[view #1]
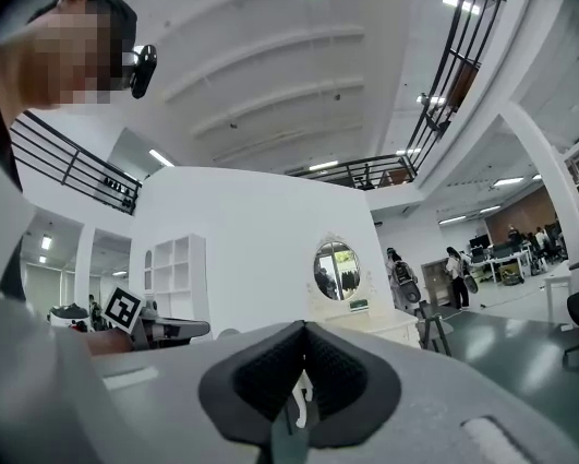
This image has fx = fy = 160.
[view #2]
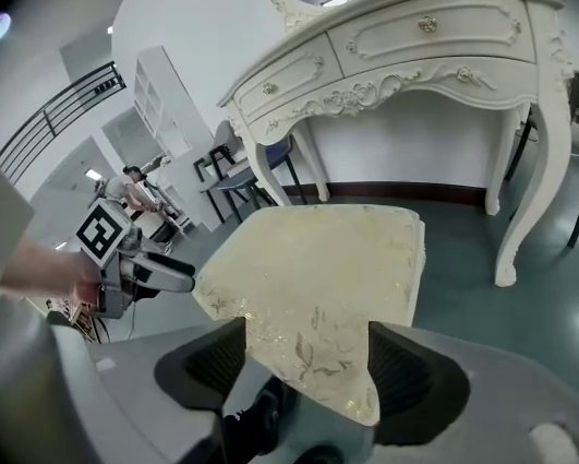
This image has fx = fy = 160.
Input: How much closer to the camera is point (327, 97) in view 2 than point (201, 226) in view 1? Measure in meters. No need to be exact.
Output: 1.7 metres.
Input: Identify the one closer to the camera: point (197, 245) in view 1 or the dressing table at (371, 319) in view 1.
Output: The dressing table at (371, 319) in view 1.
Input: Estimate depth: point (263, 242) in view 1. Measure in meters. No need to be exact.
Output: About 1.8 metres.
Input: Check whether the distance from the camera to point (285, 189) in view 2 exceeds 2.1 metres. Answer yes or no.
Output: No.
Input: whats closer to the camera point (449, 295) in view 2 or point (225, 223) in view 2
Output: Point (449, 295) in view 2.
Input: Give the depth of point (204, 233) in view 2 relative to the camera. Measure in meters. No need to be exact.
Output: About 1.8 metres.
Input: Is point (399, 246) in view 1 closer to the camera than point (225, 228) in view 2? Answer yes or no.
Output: No.
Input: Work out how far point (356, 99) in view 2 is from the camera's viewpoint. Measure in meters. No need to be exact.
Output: About 0.3 metres.
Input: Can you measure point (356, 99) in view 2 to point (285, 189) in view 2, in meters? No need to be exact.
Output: About 1.1 metres.
